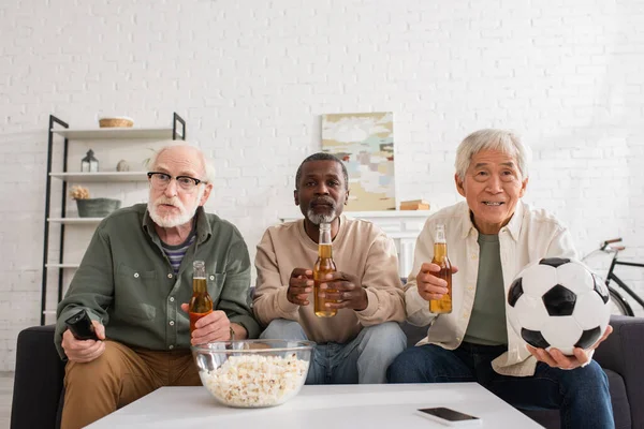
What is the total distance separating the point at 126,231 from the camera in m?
2.03

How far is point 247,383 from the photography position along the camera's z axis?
4.09 ft

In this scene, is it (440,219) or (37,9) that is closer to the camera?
(440,219)

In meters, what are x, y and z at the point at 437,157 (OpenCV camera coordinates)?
(0.93, -0.46, 4.52)

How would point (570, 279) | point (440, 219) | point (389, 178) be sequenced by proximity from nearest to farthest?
point (570, 279), point (440, 219), point (389, 178)

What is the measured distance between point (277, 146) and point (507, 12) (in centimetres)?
216

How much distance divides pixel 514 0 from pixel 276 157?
232 centimetres

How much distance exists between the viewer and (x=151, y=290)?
1950 millimetres

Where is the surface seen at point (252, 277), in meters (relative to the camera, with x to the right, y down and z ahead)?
(-0.55, 0.50, 4.48)

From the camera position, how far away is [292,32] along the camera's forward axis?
15.3 feet

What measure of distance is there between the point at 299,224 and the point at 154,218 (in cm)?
56

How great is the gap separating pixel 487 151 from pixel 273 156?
2.92 metres

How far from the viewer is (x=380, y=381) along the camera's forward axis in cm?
178

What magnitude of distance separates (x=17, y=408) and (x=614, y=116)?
4.48m

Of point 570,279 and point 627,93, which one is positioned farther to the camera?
point 627,93

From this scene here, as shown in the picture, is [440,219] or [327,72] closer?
[440,219]

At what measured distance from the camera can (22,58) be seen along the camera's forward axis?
4766mm

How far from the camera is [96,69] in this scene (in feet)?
15.6

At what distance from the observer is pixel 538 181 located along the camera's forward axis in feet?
14.6

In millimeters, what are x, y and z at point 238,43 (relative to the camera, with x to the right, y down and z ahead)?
(-695, -1431, 4699)

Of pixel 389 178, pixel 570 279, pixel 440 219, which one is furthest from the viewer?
pixel 389 178

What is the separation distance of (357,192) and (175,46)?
6.48 feet

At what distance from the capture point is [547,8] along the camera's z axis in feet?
14.9
